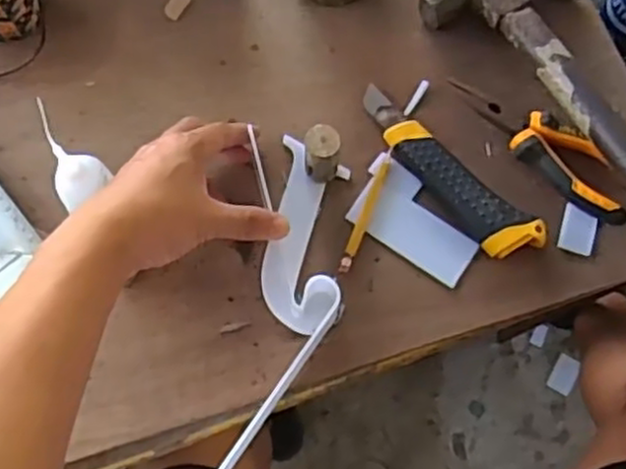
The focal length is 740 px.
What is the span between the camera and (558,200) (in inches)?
21.43

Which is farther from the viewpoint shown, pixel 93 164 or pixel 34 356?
pixel 93 164

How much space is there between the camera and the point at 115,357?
51.3 centimetres

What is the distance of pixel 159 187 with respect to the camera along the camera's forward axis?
43.4 centimetres

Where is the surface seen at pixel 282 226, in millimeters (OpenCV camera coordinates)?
(-21, -6, 492)

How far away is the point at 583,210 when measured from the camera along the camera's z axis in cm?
54.2

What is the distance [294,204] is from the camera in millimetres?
543

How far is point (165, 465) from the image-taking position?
64.9 cm

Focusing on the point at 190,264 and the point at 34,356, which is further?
the point at 190,264

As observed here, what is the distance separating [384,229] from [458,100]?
11.7cm

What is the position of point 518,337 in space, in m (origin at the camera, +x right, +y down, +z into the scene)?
(0.350, 0.175, 1.291)

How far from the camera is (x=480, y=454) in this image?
1247mm

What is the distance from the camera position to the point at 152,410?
0.505m

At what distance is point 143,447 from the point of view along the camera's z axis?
0.513 meters

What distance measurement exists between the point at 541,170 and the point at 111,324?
32.9cm

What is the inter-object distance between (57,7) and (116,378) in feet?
1.005

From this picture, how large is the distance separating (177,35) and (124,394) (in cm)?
28.3

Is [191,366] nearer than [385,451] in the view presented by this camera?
Yes

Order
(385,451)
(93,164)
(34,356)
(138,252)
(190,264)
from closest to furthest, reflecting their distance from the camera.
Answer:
(34,356)
(138,252)
(93,164)
(190,264)
(385,451)

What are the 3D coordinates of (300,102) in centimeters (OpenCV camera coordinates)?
(-1.0, -10.2, 56.9)

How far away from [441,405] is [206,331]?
2.701 feet

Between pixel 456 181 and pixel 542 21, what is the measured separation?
5.79 inches

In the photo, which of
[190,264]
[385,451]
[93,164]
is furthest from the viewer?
[385,451]
